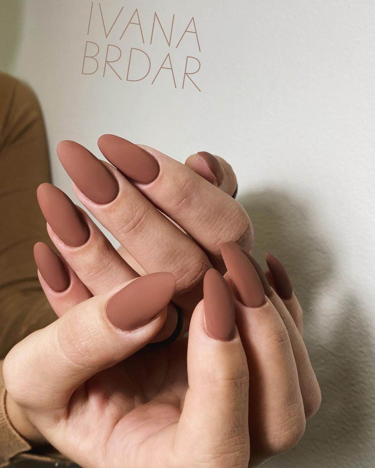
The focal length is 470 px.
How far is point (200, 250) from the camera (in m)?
0.169
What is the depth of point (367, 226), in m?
0.184
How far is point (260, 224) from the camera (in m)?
0.230
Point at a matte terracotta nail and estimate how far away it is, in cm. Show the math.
Pixel: (218, 307)
Edge pixels: (211, 268), (223, 340)
Span in pixels = sqrt((223 - 211)**2 + (340 - 268)**2) = 73 px
Real span ~ 2.1 cm
Depth = focal length * real span / span in pixels = 470 * 2.1 / 73 = 13.5 cm
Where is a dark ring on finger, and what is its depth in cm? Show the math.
Pixel: (174, 333)
Edge pixels: (156, 347), (183, 314)
Span in pixels = sqrt((183 - 156)**2 + (347 - 314)**2) = 43 px
Real span ~ 1.7 cm
Depth = focal length * real span / span in pixels = 470 * 1.7 / 43 = 18.6 cm
